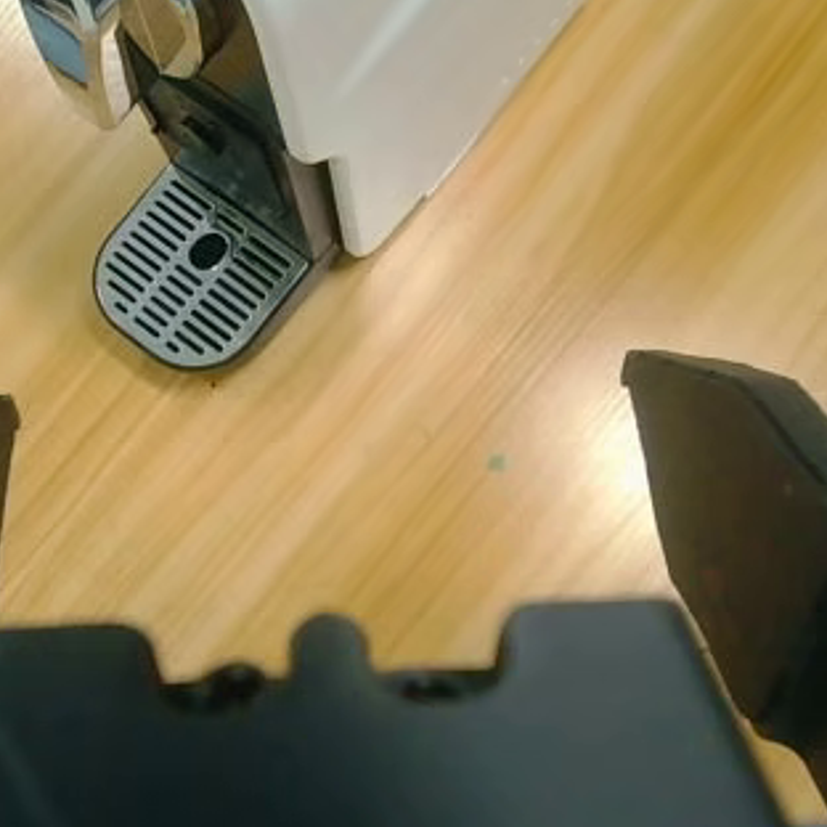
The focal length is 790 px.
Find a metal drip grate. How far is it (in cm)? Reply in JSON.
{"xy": [192, 279], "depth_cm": 35.0}
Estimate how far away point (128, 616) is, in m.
0.351
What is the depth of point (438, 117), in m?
0.318
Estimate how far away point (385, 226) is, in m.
0.351
